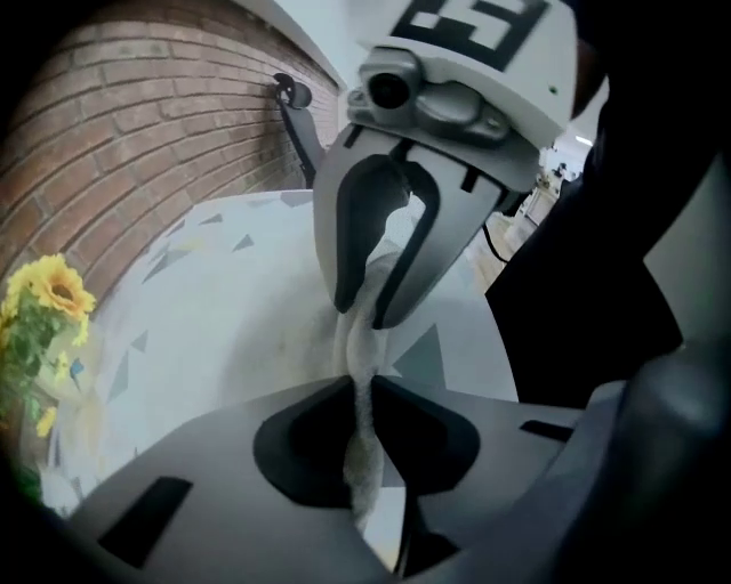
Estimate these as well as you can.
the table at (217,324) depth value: 0.135 meters
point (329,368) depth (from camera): 0.119 meters
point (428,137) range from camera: 0.078 meters
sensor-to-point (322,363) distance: 0.122 meters
